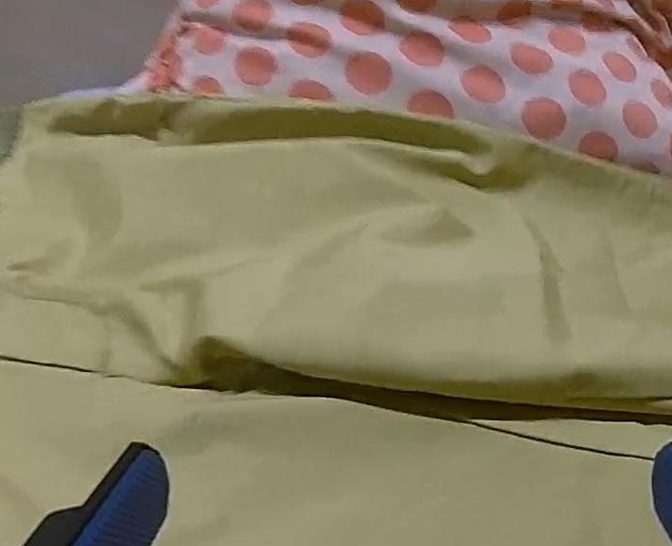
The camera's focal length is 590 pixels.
Find the distance between the spot at (527, 102) and the camera. Report lengths in m. A rough figure will do.
About 0.34 m.
Please determine how far apart the spot at (32, 239) and the spot at (475, 258) are. Report lengths in m. A rough figure will do.
About 0.24 m.
What is the depth value of the khaki cotton pants @ (416, 284) in m? A rough figure will do.
About 0.24 m.
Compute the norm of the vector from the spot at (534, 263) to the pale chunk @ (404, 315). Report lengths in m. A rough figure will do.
Pale chunk not found.
